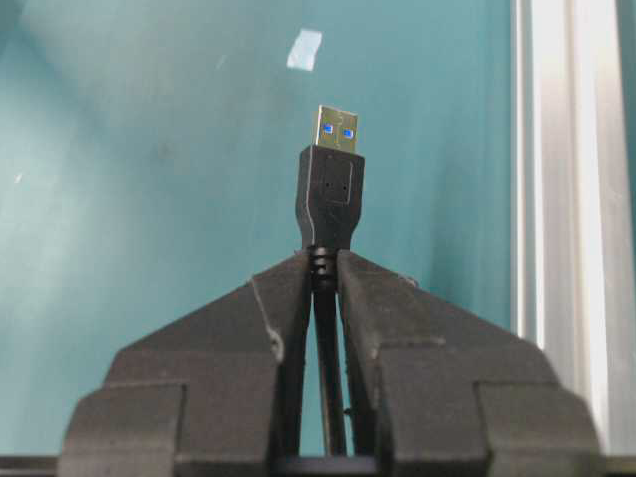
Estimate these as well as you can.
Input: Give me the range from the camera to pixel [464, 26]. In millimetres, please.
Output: Approx. 257 millimetres.
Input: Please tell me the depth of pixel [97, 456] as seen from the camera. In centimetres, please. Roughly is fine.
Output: Approx. 6 centimetres.
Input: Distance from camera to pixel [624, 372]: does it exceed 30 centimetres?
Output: No.
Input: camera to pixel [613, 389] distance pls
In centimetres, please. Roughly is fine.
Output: Approx. 18 centimetres.
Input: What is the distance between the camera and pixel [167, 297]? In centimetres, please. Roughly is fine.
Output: Approx. 22 centimetres.
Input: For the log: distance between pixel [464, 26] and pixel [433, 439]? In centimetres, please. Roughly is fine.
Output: Approx. 22 centimetres.
